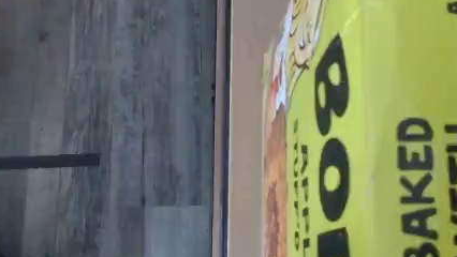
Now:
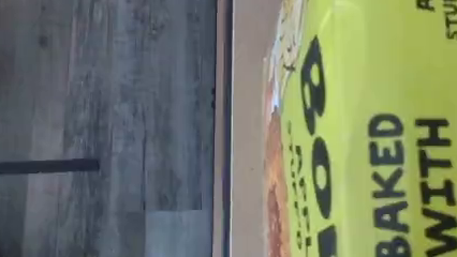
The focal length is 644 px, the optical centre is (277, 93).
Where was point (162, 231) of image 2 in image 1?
[162, 227]
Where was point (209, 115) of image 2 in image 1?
[209, 110]
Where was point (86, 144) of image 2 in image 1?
[85, 139]
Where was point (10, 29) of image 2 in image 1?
[9, 24]
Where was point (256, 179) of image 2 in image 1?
[255, 176]
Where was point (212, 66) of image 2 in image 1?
[212, 62]
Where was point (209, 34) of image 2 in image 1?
[209, 30]
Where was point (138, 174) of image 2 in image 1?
[138, 169]
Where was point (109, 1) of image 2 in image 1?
out of view
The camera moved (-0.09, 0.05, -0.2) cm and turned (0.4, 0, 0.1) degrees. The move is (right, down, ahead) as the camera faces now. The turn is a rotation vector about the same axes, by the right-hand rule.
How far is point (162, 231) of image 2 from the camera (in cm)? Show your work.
In image 1: (162, 227)
Lens distortion: small
Without the rotation = (162, 227) rotated by (-0.4, 0, -0.1) degrees = (162, 232)
Shift in y = 232 − 231 = 1 px, too small to triangulate
Estimated depth ≈ 93.2 cm
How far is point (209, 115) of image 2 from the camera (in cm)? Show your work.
In image 1: (209, 110)
Lens distortion: small
Without the rotation = (209, 110) rotated by (-0.4, 0, -0.1) degrees = (209, 115)
Shift in x = 209 − 209 = 0 px, too small to triangulate
Estimated depth ≈ 98.8 cm
